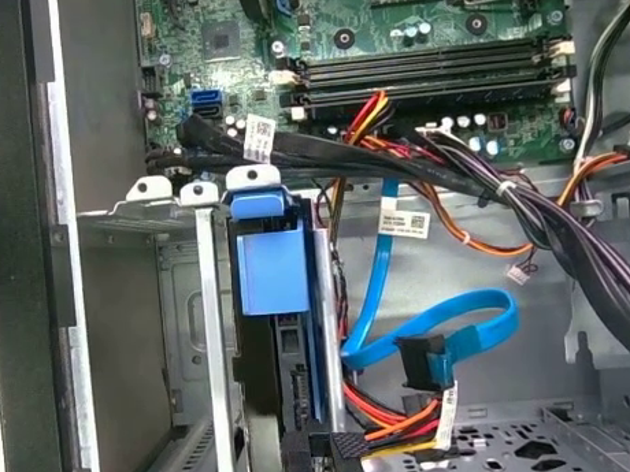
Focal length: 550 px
Input: Along the viewing direction, how far away is point (359, 34) (metres)?
Output: 0.316
Input: How far apart, point to point, are point (604, 92) and point (521, 412) (metres)?
Output: 0.191
Input: quick check: point (545, 214) or point (521, 412) closer to cam?
Output: point (545, 214)
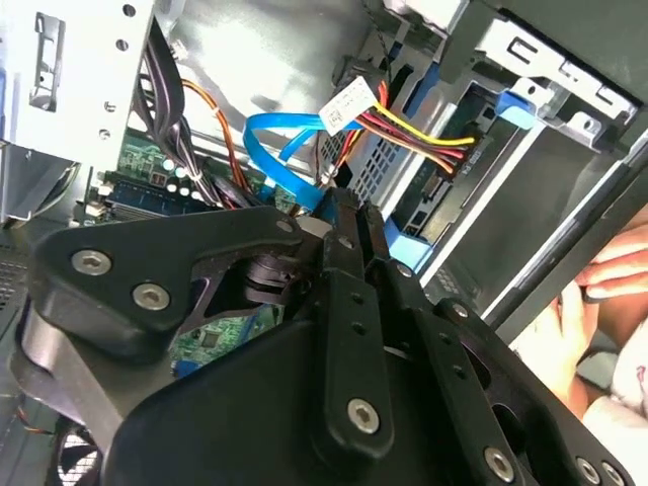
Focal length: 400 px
Input: Along the viewing direction, how far away is point (20, 74) (metres)?
Output: 0.120
Input: How far apart, point to point, are point (253, 281) and point (277, 98) (metres)?
Output: 0.220
Input: quick check: point (72, 431) or point (253, 281) closer to cam?
Output: point (253, 281)
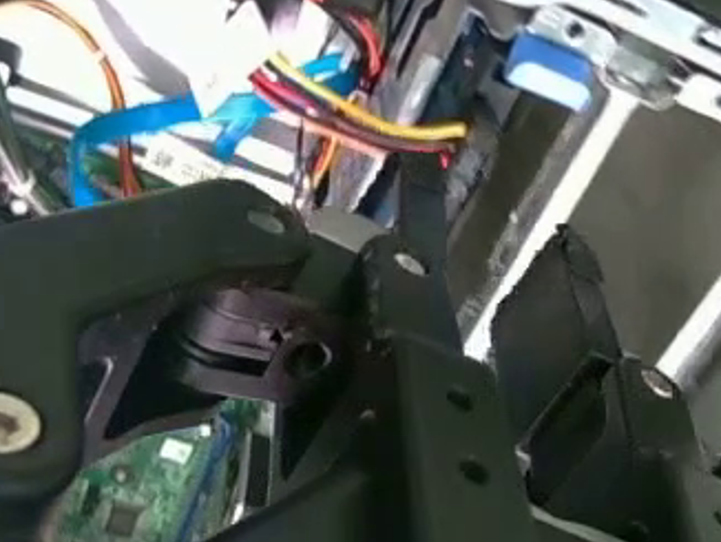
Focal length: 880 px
Input: Along the viewing direction, how far away is point (662, 129) (metres)?
Output: 0.278
Input: How far apart, point to point, are point (624, 206) and point (644, 34) (metres)?
Output: 0.136
Input: quick check: point (644, 34) or point (220, 228) closer to cam?
Output: point (220, 228)
